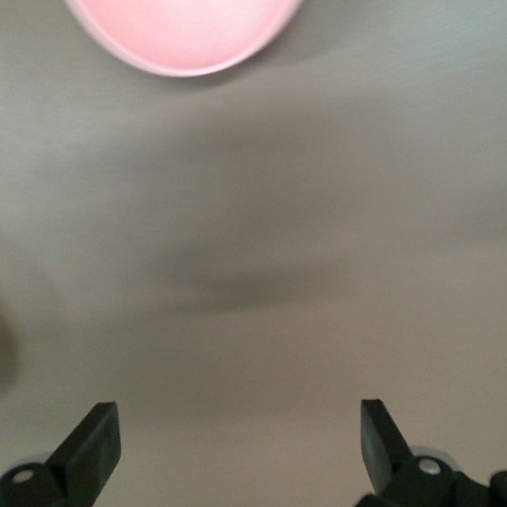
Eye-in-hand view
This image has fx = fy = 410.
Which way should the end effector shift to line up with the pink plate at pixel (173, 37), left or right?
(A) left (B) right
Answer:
A
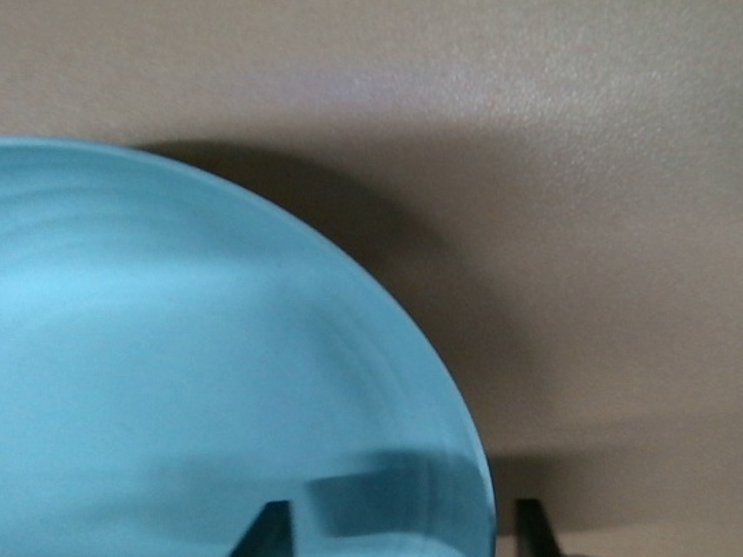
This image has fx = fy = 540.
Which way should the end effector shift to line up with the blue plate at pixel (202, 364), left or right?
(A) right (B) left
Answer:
B
